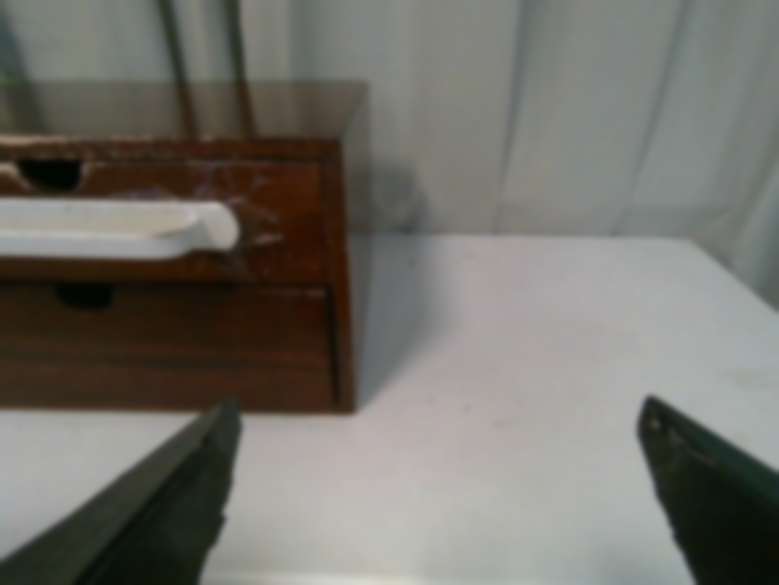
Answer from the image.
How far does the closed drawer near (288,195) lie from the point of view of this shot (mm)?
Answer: 281
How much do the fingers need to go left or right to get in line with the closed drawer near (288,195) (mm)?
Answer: 68 to the left
